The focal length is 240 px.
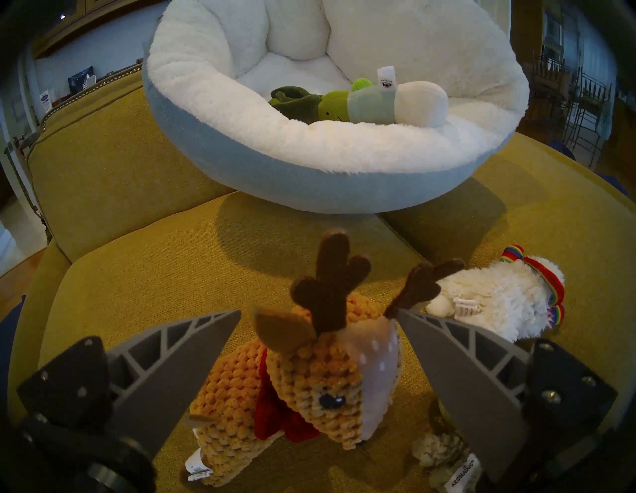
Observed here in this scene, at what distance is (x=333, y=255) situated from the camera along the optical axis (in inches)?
3.22

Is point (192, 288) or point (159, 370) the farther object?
point (192, 288)

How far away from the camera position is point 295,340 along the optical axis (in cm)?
9.4

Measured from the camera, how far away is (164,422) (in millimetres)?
62

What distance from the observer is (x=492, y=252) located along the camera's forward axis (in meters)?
0.288

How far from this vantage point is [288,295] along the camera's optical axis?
0.833 ft

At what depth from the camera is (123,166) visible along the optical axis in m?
0.400

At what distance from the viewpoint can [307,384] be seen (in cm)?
9.7

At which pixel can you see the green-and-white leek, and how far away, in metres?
[371,104], 0.263 metres

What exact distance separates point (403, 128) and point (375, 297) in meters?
0.177

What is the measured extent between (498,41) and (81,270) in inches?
27.77

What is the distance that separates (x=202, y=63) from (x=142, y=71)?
6.9 centimetres

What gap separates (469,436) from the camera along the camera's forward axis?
6.0 cm

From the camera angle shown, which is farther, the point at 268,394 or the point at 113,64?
the point at 113,64

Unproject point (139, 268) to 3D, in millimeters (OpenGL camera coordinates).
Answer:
(-243, -29, -305)

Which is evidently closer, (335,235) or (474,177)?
(335,235)

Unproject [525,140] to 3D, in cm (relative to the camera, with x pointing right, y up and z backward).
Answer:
(54.6, 28.3, -53.7)

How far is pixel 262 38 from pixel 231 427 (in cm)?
50.2
